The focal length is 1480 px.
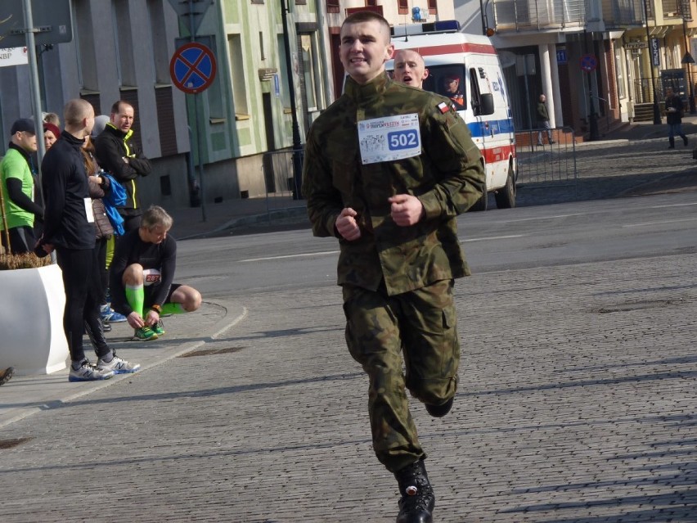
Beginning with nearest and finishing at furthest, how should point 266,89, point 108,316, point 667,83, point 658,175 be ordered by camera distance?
1. point 108,316
2. point 658,175
3. point 266,89
4. point 667,83

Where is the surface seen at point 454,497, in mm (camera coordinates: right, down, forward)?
(418, 929, 5844)

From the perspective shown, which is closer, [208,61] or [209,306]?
[209,306]

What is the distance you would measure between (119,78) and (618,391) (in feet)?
78.1

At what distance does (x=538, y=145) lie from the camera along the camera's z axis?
3030cm

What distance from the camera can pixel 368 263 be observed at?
546cm

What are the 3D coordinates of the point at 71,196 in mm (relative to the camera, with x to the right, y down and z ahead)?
(-1882, -439, 10070)

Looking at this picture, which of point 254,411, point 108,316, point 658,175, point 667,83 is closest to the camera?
point 254,411

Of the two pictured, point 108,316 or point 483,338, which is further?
point 108,316

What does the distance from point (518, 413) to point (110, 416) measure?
8.71 feet

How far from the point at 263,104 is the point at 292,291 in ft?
80.8

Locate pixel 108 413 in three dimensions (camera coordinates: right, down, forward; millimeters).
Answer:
(-1441, 913, 8891)

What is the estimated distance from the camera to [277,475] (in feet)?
21.7

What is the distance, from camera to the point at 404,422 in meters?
5.41

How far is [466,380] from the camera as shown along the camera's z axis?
864 cm

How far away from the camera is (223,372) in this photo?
10133 millimetres

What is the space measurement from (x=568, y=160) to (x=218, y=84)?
8949 mm

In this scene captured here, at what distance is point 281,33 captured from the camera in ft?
133

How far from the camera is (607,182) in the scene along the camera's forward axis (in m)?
29.0

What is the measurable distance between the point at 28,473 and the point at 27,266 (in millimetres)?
3819

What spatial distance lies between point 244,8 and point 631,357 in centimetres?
2972

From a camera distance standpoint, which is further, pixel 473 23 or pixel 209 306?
pixel 473 23

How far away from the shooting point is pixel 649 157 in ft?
125
